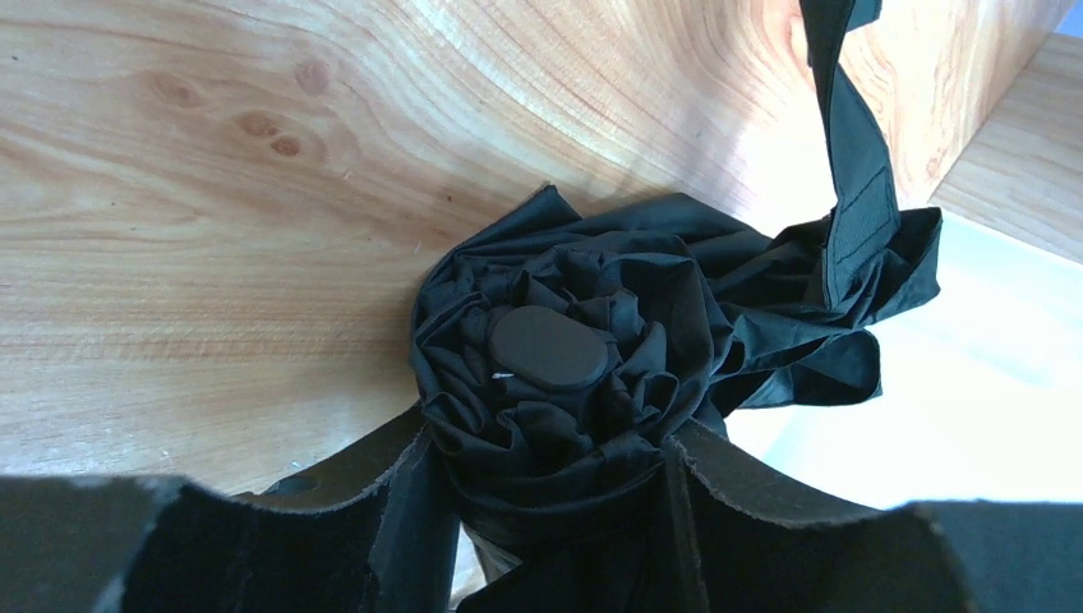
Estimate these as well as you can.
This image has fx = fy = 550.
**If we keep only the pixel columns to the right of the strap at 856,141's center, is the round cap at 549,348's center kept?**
no

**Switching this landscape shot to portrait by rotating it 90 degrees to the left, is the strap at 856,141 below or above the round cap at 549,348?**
above

